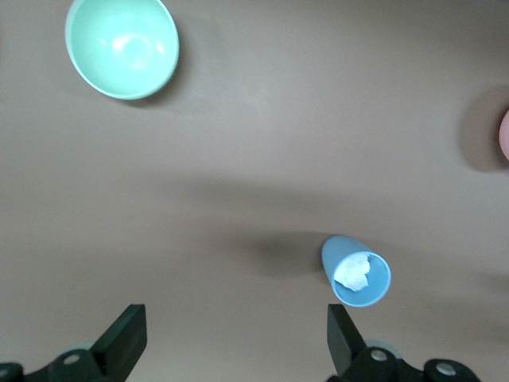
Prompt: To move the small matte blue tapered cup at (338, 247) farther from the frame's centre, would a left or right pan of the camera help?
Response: left

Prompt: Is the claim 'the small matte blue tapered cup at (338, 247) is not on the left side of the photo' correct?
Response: yes

